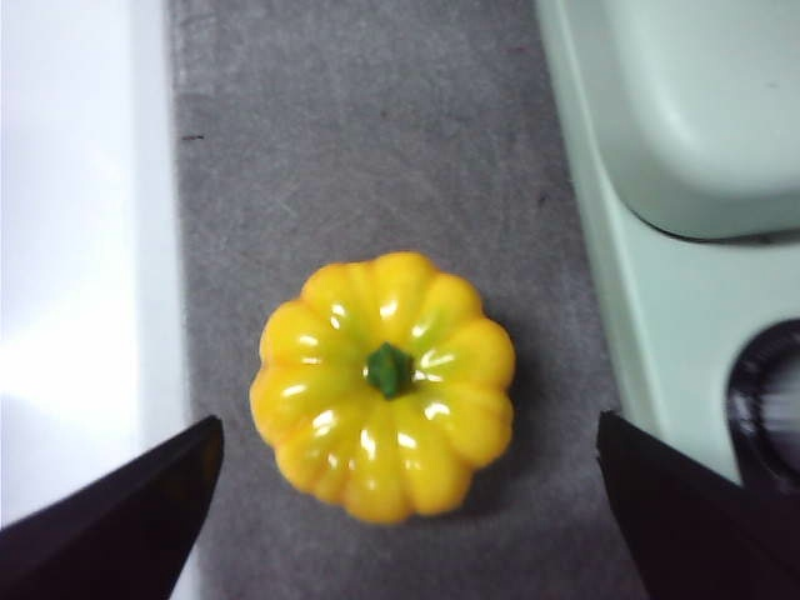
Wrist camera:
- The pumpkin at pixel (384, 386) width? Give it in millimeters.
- 73 millimeters
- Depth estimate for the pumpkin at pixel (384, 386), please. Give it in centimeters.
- 15.3 centimeters
